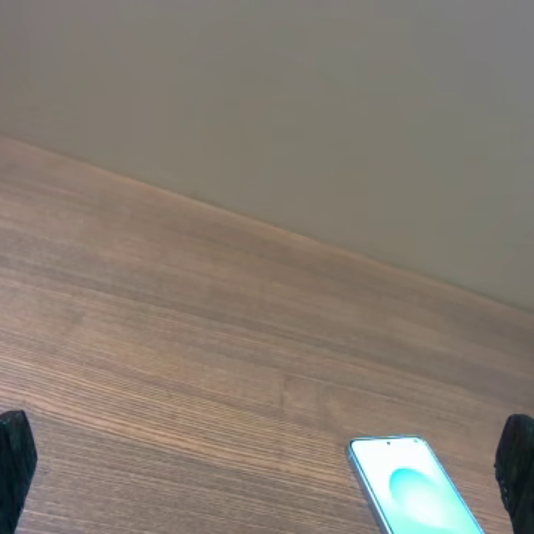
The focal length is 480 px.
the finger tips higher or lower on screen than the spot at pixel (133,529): higher
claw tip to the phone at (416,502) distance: 267 mm
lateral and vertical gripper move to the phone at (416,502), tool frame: right by 94 mm; down by 204 mm
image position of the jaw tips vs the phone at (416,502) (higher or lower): higher
